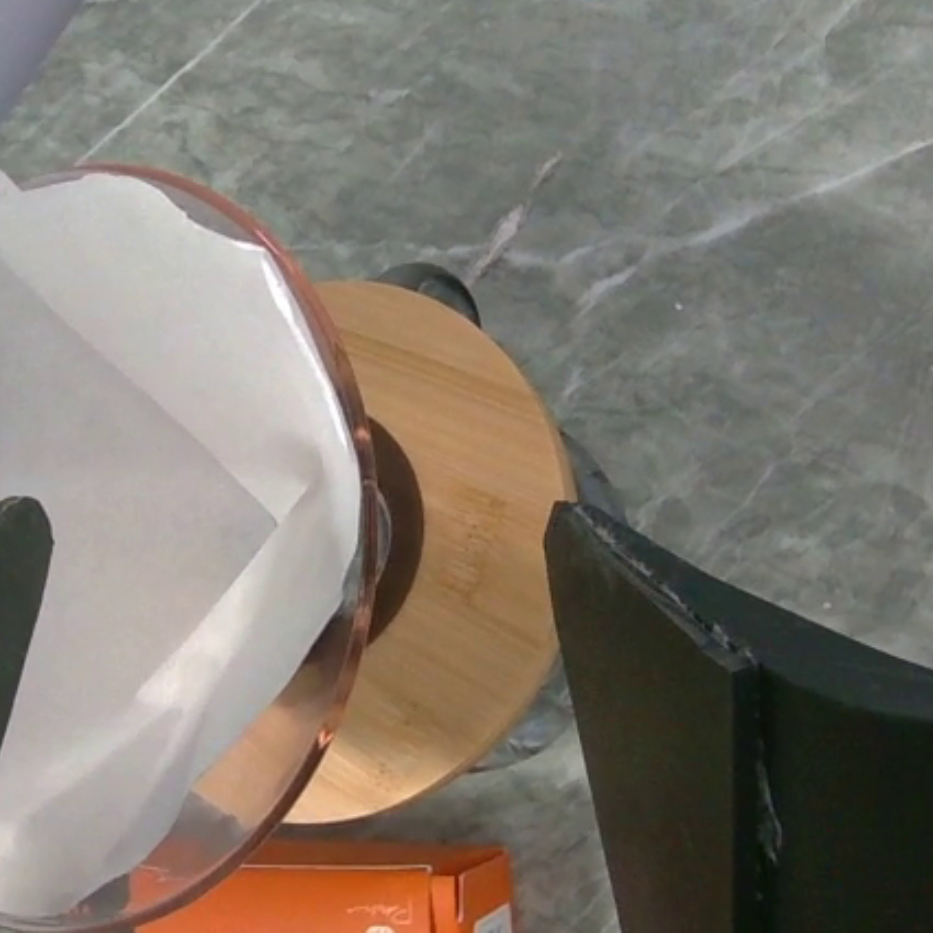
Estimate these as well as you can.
the orange filter box @ column 312, row 887 fingertip range:
13.8 cm
